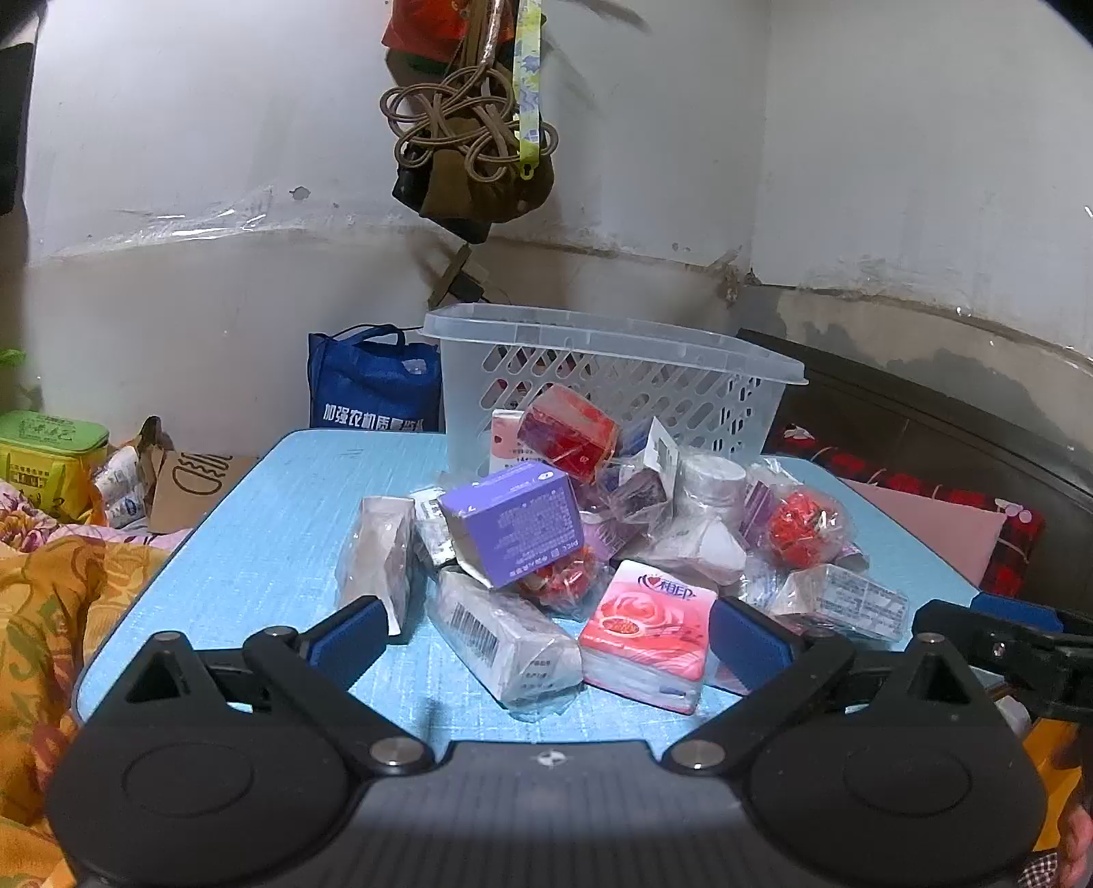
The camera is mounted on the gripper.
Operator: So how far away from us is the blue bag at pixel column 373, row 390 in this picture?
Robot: 0.874 m.
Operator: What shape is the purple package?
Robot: It is a rectangular box.
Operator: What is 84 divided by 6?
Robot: 14
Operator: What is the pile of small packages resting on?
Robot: A light blue table
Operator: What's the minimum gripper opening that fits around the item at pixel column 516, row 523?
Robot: It's about 0.060 m across.
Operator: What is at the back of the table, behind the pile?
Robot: It is a clear plastic basket with holes in its sides.
